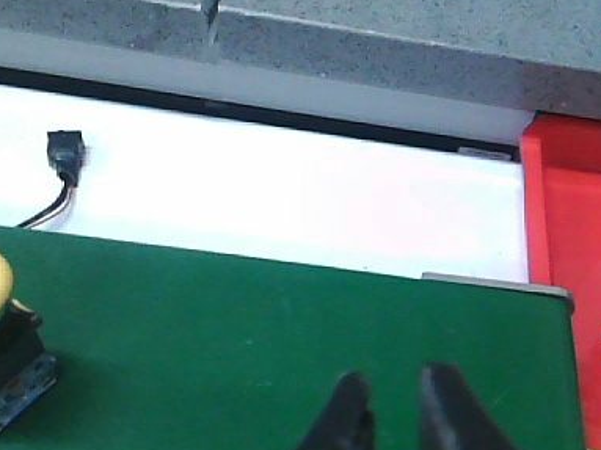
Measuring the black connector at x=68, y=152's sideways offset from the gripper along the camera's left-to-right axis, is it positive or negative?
negative
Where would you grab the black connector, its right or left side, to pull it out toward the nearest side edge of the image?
left
